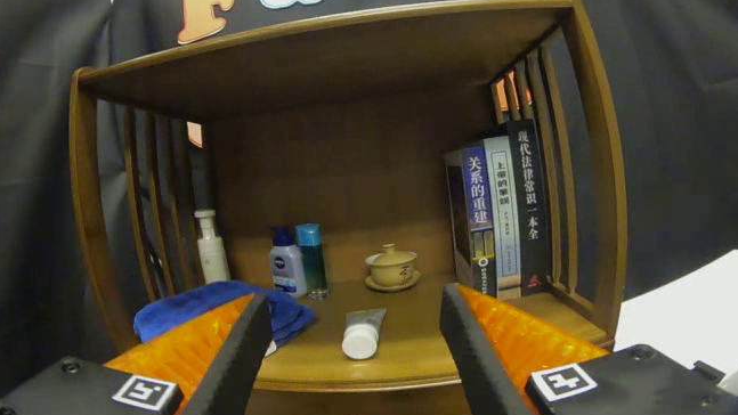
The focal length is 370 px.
Q: The folded blue towel seen at (x=186, y=307) — depth?
Options: 430mm | 1213mm | 722mm
A: 430mm
Q: The surface at (x=139, y=236) — depth?
Options: 182mm | 702mm | 285mm | 447mm
A: 447mm
Q: The saucer seen at (x=394, y=285) — depth?
Options: 923mm | 1405mm | 606mm | 2140mm
A: 606mm
Q: The wooden cabinet seen at (x=343, y=63) — depth?
Options: 741mm | 445mm
A: 445mm
Q: The white tube seen at (x=363, y=332) — depth?
Options: 238mm | 400mm | 671mm
A: 400mm
Q: The white pump bottle seen at (x=210, y=247) — depth?
Options: 600mm | 1280mm
A: 600mm
Q: Identify whichever of the surface at (x=140, y=201) and the surface at (x=110, y=34) lies farther from the camera.
Options: the surface at (x=140, y=201) | the surface at (x=110, y=34)
A: the surface at (x=110, y=34)
Q: What depth does the camera see the surface at (x=404, y=293) at?
Options: 612mm | 290mm
A: 612mm
